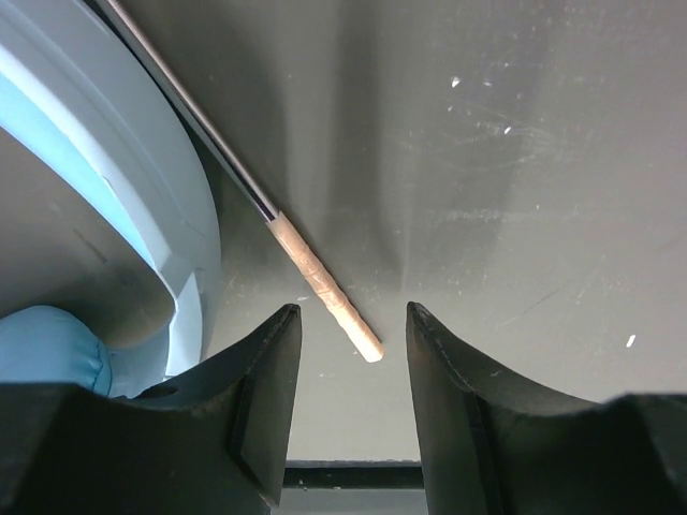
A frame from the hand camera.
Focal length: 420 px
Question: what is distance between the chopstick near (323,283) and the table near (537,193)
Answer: The table near (537,193) lies at a distance from the chopstick near (323,283) of about 7.7 centimetres.

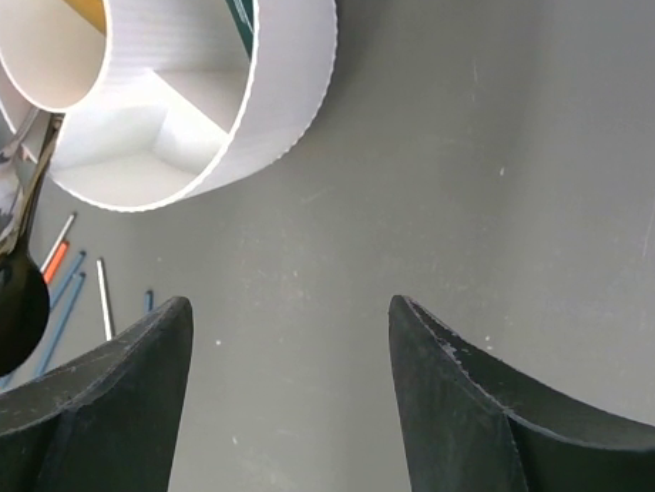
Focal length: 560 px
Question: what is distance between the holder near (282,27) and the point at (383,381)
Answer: The point at (383,381) lies at a distance from the holder near (282,27) of about 20.0 centimetres.

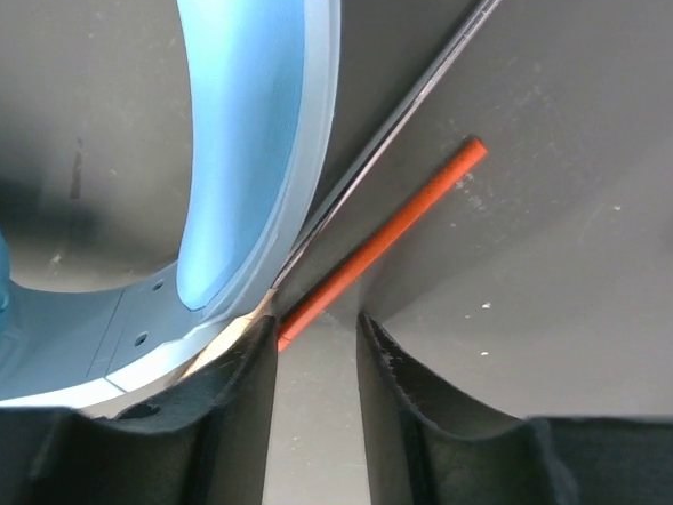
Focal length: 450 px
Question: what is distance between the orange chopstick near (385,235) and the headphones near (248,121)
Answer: The headphones near (248,121) lies at a distance from the orange chopstick near (385,235) of about 5.9 centimetres.

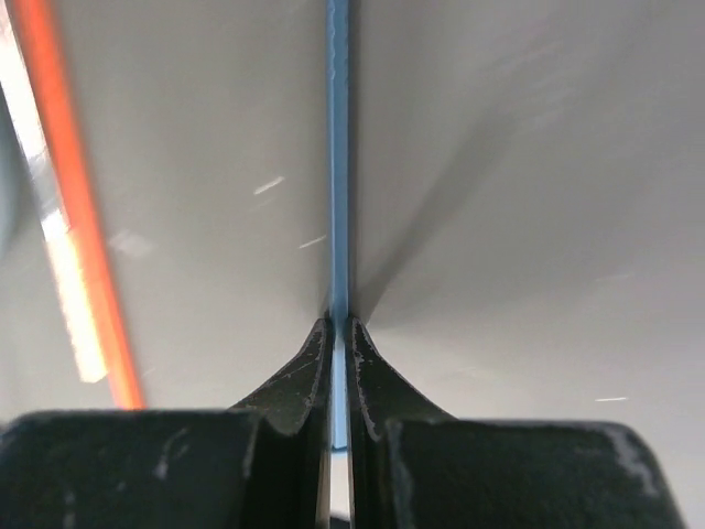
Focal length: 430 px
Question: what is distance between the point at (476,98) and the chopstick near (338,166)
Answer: The chopstick near (338,166) lies at a distance from the point at (476,98) of about 3.6 centimetres.

